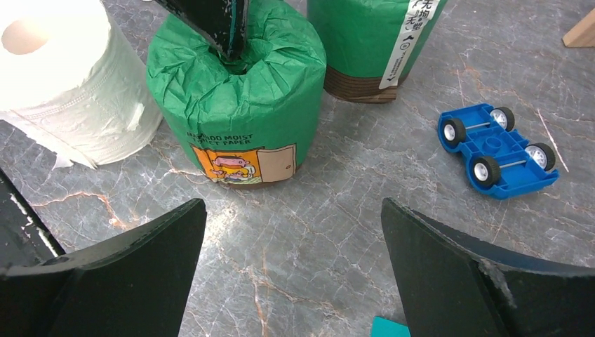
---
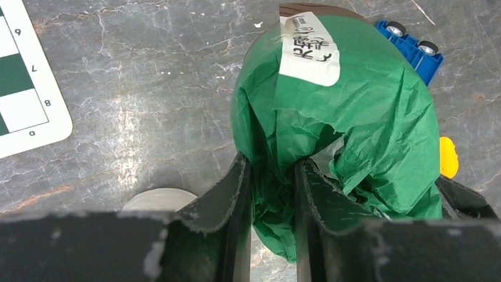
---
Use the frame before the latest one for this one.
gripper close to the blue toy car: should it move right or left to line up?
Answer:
Right
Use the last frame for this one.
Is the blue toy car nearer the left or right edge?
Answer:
Right
